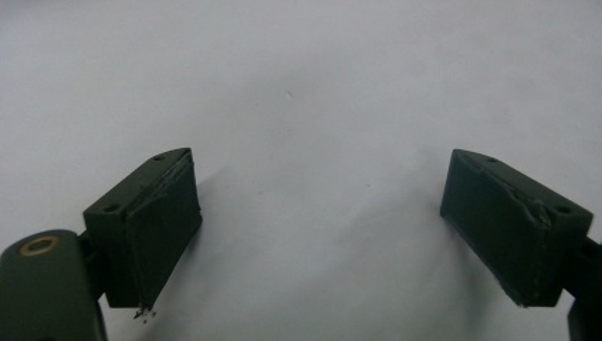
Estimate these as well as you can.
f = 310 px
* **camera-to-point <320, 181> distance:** 10.7 cm.
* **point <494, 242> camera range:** 7.2 cm.
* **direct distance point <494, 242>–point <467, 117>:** 6.4 cm.
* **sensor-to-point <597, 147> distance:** 11.5 cm.
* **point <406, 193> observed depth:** 10.6 cm.
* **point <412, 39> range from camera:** 13.6 cm.
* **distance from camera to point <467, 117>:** 11.9 cm.
